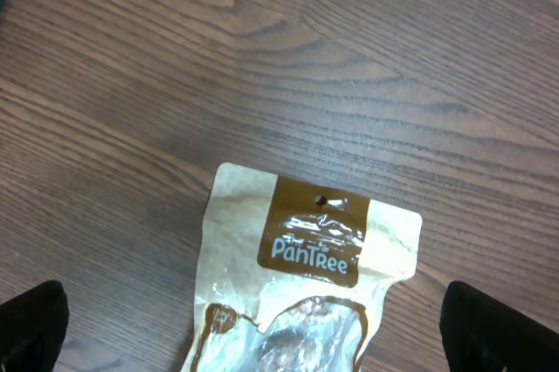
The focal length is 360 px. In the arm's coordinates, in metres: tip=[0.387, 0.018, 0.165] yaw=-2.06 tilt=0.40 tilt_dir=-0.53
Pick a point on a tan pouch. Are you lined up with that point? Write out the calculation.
Tan pouch: pixel (308, 252)
Spot straight below the gripper: (244, 209)
Error right in the picture ≈ 0.043 m
Error up in the picture ≈ -0.028 m
Picture right, in the arm's axes = (cos(yaw), sin(yaw)) = (cos(-2.06), sin(-2.06)) = (-0.470, -0.883)
Picture up, in the arm's axes = (-sin(yaw), cos(yaw)) = (0.883, -0.470)
Move = error right × picture right + error up × picture up = 0.043 × (-0.470, -0.883) + (-0.028) × (0.883, -0.470) = (-0.045, -0.025) m
Goal = tip + move = (0.387, 0.018) + (-0.045, -0.025) = (0.342, -0.007) m
Length of the move = √((-0.045)² + (-0.025)²) = 0.051 m
Lined up (within 0.02 m)? 0.051 ≥ 0.02, so no
